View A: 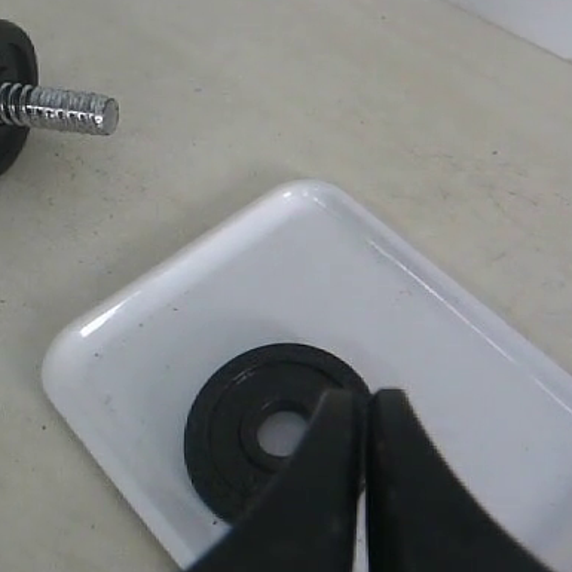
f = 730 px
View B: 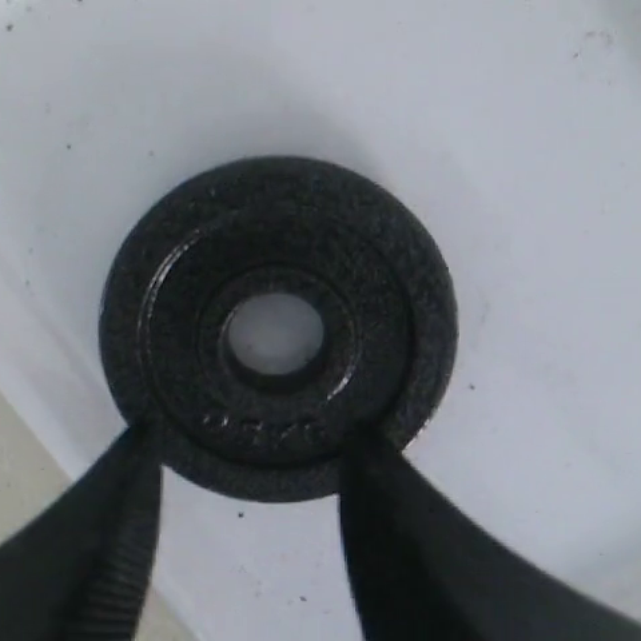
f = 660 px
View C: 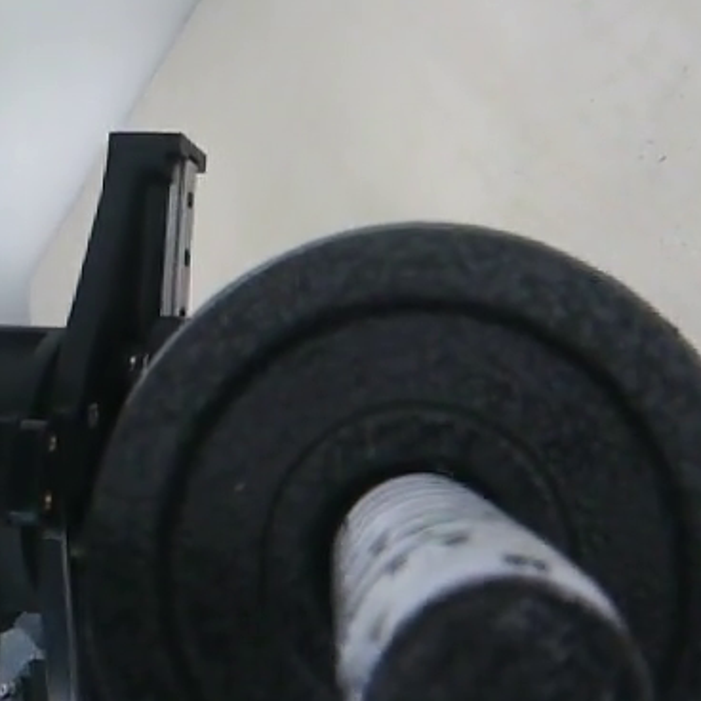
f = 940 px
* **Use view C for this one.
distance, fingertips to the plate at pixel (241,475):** 23 mm
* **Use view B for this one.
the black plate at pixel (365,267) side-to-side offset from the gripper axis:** right by 29 mm
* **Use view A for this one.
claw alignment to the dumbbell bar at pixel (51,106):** left by 179 mm / up by 0 mm
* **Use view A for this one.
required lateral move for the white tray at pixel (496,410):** right
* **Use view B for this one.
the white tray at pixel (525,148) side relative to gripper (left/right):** right
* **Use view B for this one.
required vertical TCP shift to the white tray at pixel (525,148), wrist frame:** up by 48 mm
